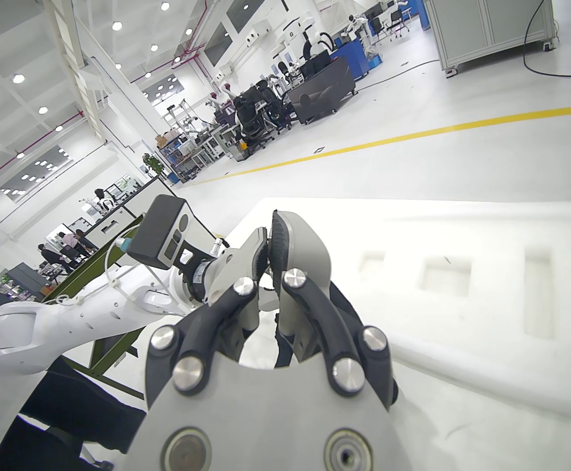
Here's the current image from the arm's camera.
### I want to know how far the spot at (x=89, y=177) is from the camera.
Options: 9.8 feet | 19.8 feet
19.8 feet

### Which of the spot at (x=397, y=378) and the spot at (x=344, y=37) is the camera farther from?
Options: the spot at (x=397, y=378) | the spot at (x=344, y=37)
the spot at (x=344, y=37)

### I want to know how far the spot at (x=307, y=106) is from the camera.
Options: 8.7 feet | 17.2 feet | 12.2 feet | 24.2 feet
12.2 feet

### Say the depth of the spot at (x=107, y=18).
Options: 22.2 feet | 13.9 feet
13.9 feet

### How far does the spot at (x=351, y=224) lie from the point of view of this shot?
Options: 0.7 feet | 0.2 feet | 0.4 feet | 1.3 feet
1.3 feet

